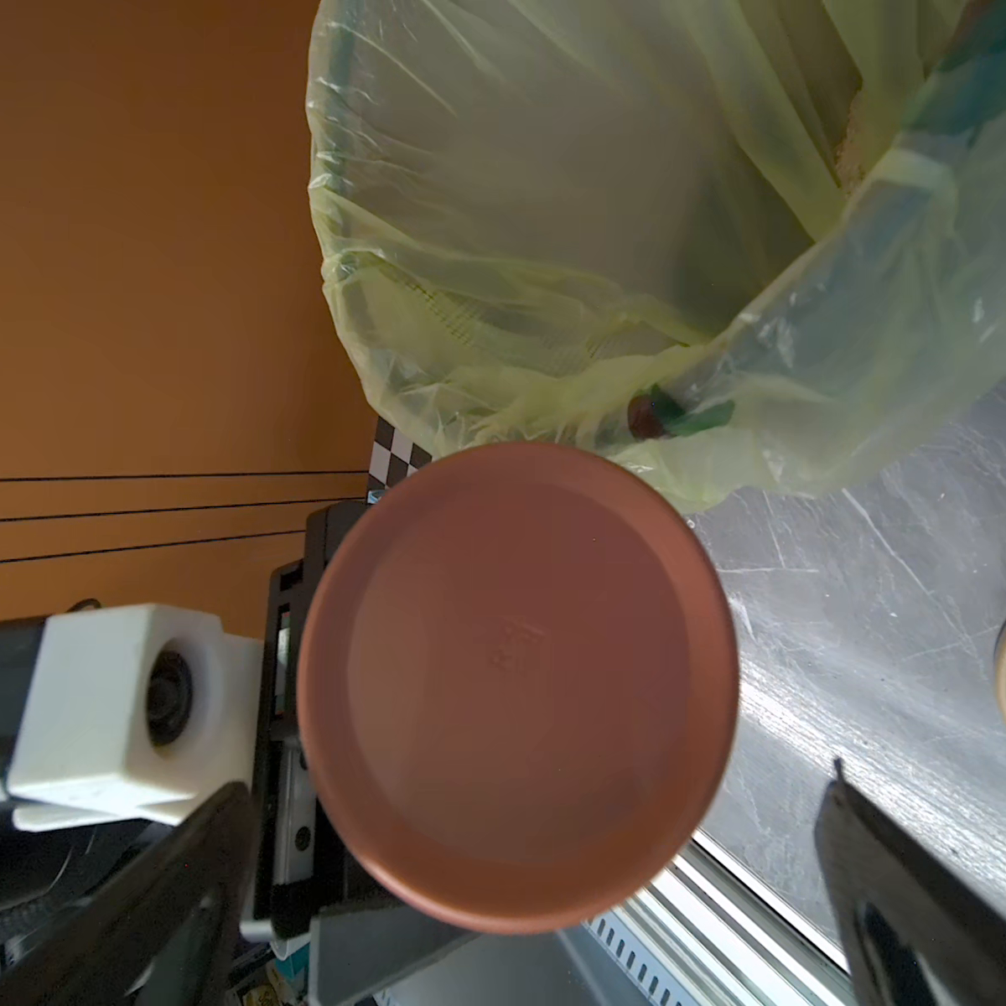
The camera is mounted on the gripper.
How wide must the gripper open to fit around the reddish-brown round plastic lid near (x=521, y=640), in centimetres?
roughly 6.8 cm
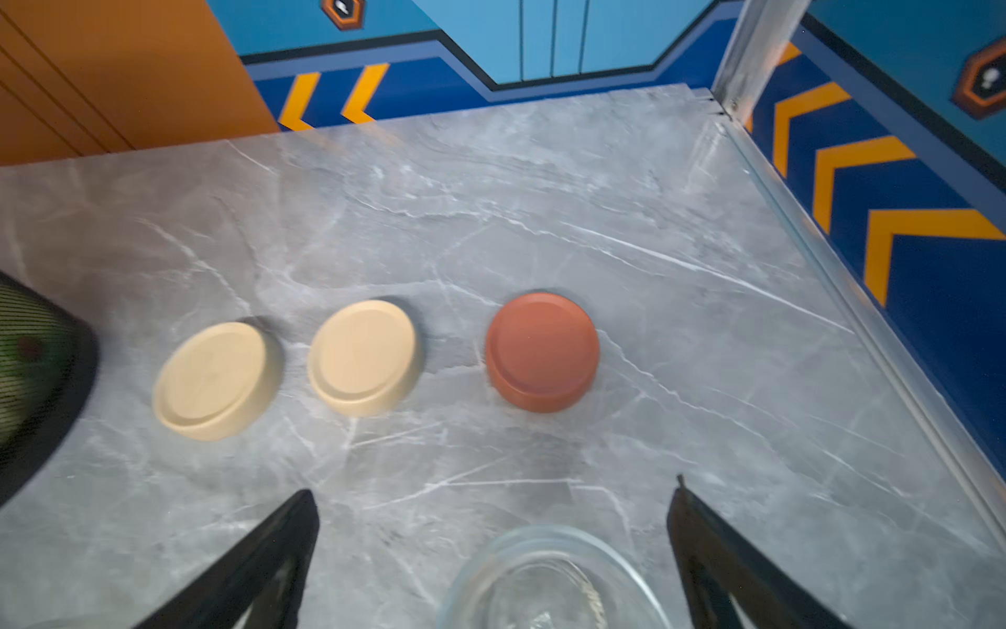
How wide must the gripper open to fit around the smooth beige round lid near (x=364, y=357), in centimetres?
roughly 8.1 cm
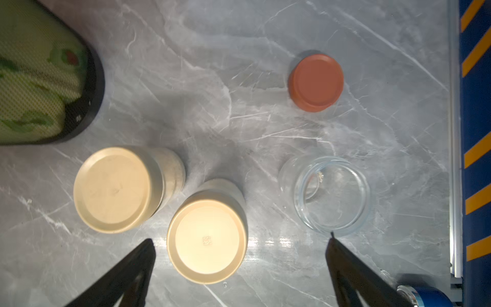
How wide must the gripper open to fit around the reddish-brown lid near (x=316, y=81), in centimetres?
roughly 8.0 cm
